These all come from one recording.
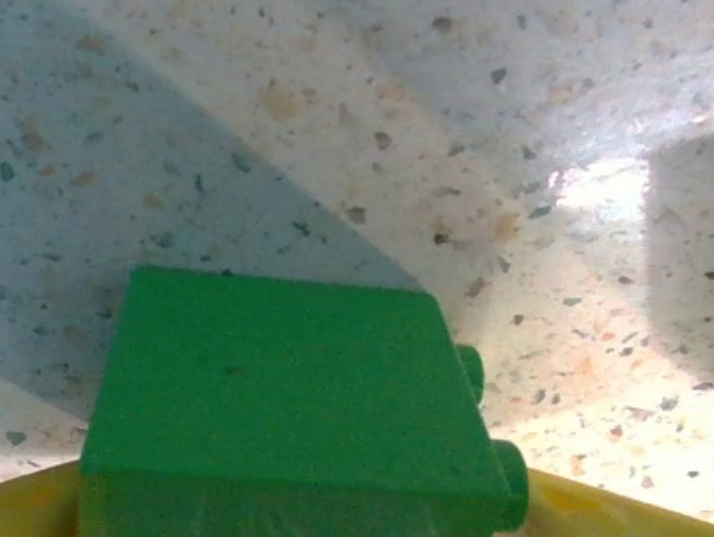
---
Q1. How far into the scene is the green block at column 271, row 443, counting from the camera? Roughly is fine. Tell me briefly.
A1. About 7 cm.

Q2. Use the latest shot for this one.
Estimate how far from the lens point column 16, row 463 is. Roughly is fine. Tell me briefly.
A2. 10 cm or so.

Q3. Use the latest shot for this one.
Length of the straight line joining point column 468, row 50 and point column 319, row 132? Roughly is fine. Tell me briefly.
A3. My estimate is 2 cm.

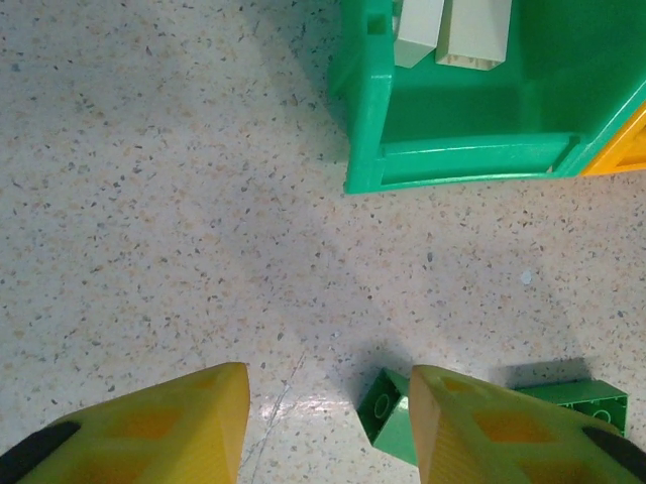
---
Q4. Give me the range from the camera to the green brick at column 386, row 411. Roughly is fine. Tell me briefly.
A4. Looks like 20 cm.

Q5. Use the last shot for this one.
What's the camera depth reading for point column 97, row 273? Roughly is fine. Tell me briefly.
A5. Depth: 20 cm.

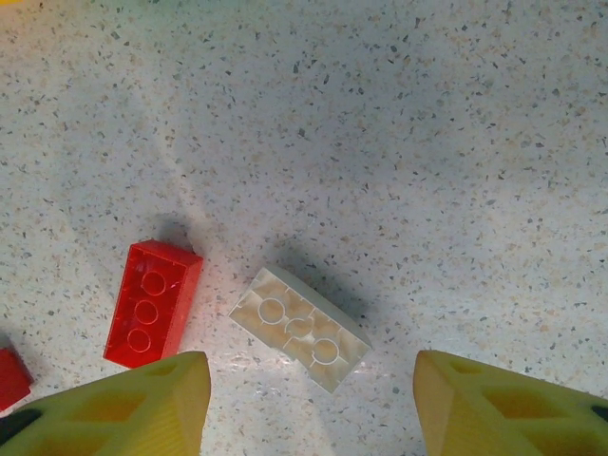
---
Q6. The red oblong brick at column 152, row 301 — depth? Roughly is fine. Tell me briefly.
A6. Depth: 19 cm.

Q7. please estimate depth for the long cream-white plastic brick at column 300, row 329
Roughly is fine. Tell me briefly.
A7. Depth: 18 cm.

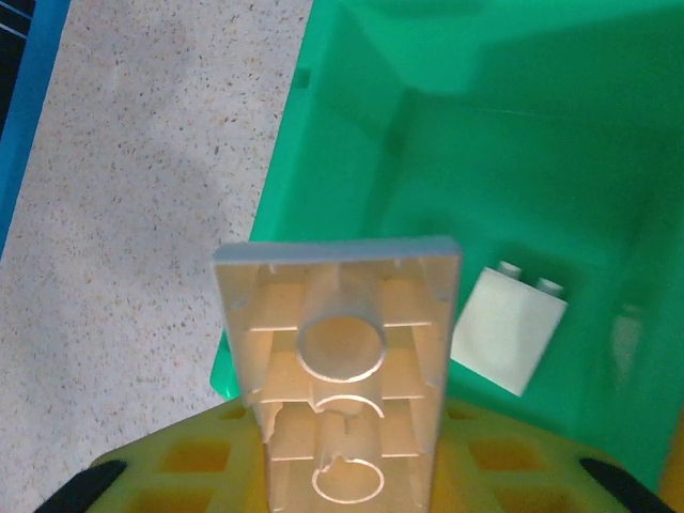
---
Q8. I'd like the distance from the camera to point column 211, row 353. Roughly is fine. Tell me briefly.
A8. 25 cm, roughly.

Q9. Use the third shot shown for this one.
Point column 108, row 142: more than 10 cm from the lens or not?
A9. yes

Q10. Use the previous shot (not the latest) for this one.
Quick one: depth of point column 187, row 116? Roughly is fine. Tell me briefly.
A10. Depth: 19 cm.

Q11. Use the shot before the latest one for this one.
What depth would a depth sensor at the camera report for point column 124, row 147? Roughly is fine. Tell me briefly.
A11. About 20 cm.

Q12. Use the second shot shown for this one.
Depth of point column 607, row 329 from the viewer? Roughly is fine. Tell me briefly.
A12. 25 cm.

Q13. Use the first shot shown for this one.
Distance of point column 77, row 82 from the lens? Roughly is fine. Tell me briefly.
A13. Roughly 7 cm.

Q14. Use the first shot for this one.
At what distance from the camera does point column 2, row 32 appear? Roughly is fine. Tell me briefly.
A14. I'd say 7 cm.

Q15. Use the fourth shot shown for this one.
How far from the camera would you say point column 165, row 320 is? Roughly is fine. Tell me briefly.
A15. Close to 27 cm.

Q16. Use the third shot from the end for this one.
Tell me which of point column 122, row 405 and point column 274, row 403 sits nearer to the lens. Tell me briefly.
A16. Point column 122, row 405.

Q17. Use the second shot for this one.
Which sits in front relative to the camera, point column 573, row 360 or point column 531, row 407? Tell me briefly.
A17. point column 531, row 407

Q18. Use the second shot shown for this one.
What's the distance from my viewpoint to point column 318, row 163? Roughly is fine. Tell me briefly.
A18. About 21 cm.

